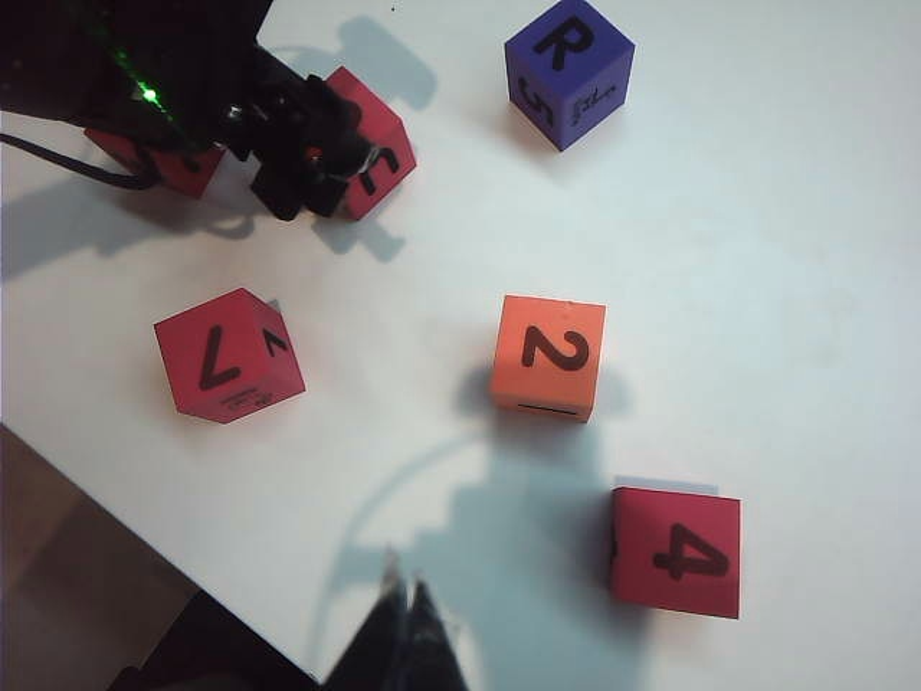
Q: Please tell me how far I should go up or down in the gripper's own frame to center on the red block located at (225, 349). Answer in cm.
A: 9.5 cm down
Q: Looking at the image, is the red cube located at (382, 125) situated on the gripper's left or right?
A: Left
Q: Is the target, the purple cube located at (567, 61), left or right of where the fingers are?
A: Right
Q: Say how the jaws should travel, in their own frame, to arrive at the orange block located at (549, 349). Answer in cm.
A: 4.3 cm right; 8.5 cm down; 20.6 cm forward
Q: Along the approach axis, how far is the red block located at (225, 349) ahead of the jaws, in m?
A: 0.219 m
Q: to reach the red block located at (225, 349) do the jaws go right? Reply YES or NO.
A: NO
